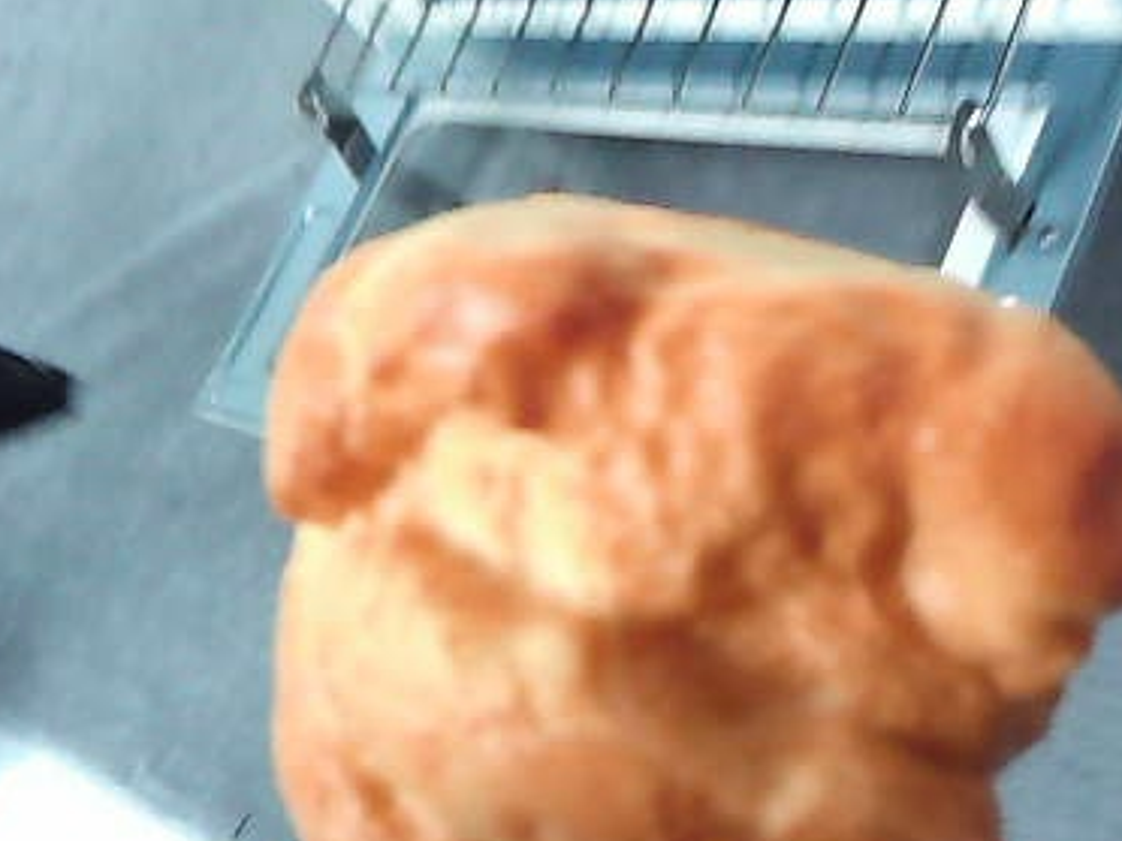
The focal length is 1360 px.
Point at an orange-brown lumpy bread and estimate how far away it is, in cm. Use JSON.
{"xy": [722, 535], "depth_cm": 7.0}
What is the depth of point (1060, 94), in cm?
35.6
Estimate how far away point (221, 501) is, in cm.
51.5
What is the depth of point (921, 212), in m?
0.405
